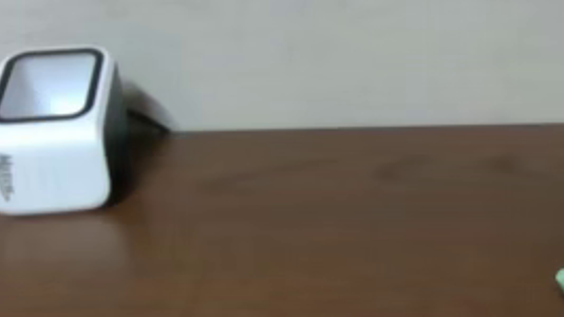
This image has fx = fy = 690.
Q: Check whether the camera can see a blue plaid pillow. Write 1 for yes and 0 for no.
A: 0
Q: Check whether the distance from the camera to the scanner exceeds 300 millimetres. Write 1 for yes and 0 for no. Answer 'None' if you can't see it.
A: 1
